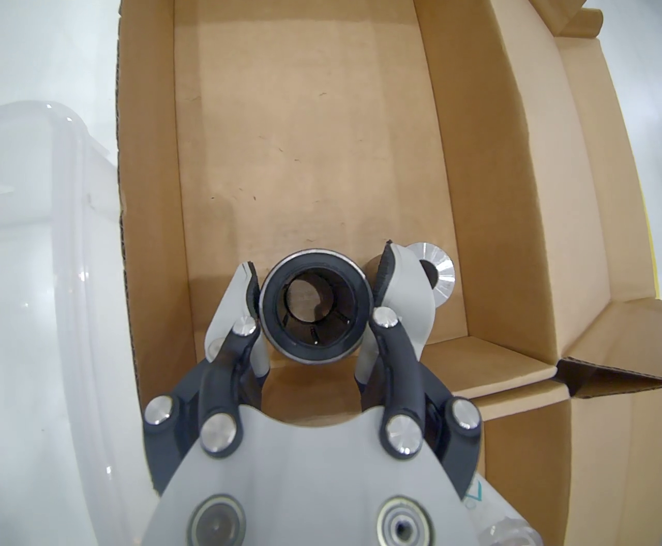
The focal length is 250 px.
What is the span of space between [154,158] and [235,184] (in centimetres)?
5.1

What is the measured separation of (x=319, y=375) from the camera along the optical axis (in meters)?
0.15

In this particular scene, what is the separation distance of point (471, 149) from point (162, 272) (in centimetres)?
21.3

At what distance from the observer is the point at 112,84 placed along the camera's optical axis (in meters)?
0.17

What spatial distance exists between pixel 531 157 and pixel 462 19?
4.56 inches

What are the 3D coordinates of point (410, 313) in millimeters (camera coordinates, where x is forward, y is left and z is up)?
(97, -34, -20)

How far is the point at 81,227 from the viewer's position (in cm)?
7.9

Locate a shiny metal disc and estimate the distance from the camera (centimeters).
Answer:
(440, 269), 13.6 centimeters

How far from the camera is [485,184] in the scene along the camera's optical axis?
16.1cm

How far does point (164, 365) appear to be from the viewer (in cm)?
12.2

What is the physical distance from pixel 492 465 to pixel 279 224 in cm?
25.2

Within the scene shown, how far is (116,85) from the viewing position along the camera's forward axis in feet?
0.35

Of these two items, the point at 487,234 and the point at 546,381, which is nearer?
the point at 546,381

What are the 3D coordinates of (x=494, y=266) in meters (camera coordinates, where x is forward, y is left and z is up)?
(0.161, -0.115, -0.003)

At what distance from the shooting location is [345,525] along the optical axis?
43 mm

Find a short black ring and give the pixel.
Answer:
(315, 309)

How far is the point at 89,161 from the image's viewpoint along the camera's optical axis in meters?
0.08

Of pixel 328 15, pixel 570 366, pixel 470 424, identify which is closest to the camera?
pixel 470 424

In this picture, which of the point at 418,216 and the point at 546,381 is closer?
the point at 546,381
